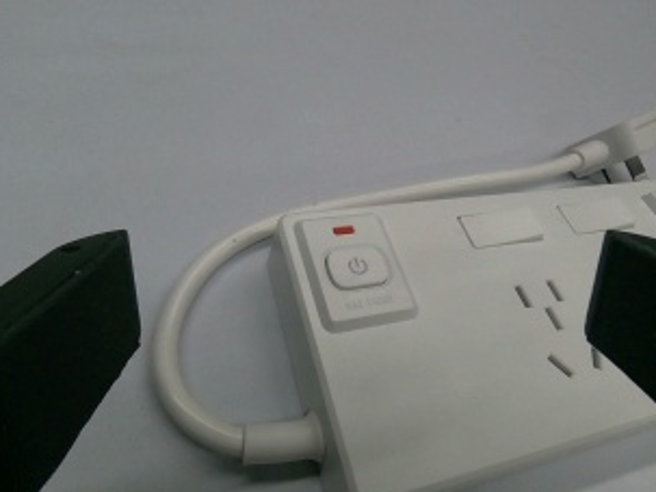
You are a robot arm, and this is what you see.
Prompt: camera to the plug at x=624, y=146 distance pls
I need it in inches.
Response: roughly 8.0in

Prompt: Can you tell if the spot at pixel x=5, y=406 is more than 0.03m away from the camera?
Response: yes

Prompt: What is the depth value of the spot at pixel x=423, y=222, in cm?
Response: roughly 16.0cm

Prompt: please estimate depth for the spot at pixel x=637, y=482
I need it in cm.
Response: roughly 14.8cm

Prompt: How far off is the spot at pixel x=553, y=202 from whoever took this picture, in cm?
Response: roughly 17.9cm

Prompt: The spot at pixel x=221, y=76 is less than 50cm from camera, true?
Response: yes

